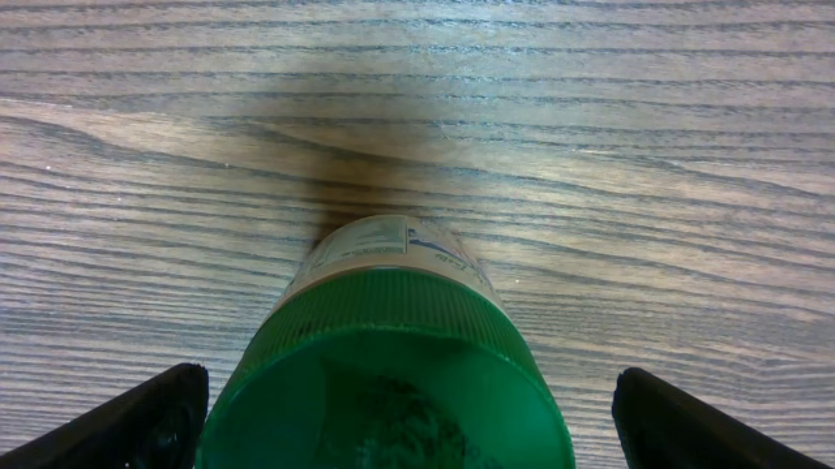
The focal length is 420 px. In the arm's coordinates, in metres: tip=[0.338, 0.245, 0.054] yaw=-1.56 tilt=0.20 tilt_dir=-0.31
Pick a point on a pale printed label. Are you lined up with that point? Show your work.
Pale printed label: at (384, 241)
Going straight down, the gripper lands at: (403, 290)
Offset right in the picture ≈ -0.007 m
Offset up in the picture ≈ 0.027 m
Picture right, in the arm's axes = (cos(yaw), sin(yaw)) = (cos(-1.56), sin(-1.56)) = (0.011, -1.000)
Picture up, in the arm's axes = (-sin(yaw), cos(yaw)) = (1.000, 0.011)
Move = offset right * picture right + offset up * picture up = -0.007 * (0.011, -1.000) + 0.027 * (1.000, 0.011) = (0.027, 0.007) m
Target = tip + move = (0.338, 0.245) + (0.027, 0.007) = (0.365, 0.252) m
Distance to move = sqrt(0.027^2 + 0.007^2) = 0.028 m
Lined up (within 0.02 m)? 0.028 >= 0.02, so no
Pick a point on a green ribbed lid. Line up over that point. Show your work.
Green ribbed lid: at (386, 379)
Going straight down, the gripper lands at: (403, 290)
Offset right in the picture ≈ -0.006 m
Offset up in the picture ≈ 0.016 m, ignoring height (the point only appears below the landing spot because of the viewpoint)
Picture right, in the arm's axes = (cos(yaw), sin(yaw)) = (cos(-1.56), sin(-1.56)) = (0.011, -1.000)
Picture up, in the arm's axes = (-sin(yaw), cos(yaw)) = (1.000, 0.011)
Move = offset right * picture right + offset up * picture up = -0.006 * (0.011, -1.000) + 0.016 * (1.000, 0.011) = (0.016, 0.006) m
Target = tip + move = (0.338, 0.245) + (0.016, 0.006) = (0.354, 0.251) m
Distance to move = sqrt(0.016^2 + 0.006^2) = 0.017 m
Already lined up (within 0.02 m)? 0.017 < 0.02, so yes
